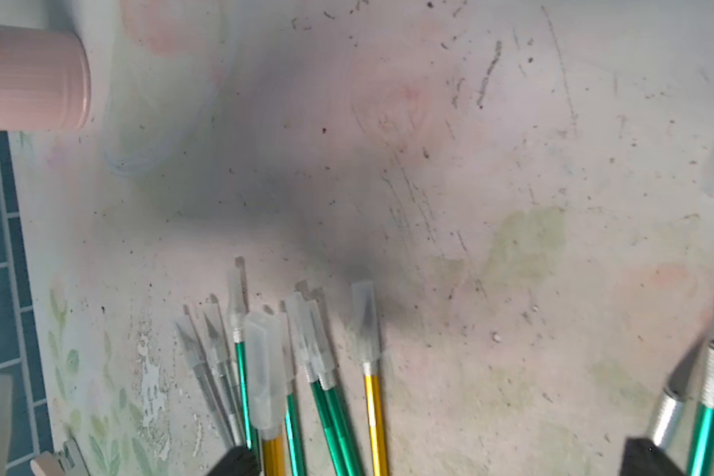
[request] At what distance from the camera does the translucent cap at pixel (365,303) appear in centimetres?
[reply] 27.3
[request] Need the left-right offset of the translucent cap at pixel (365,303) wrt the fingertips. In centimetres, please.
[reply] left by 3.5
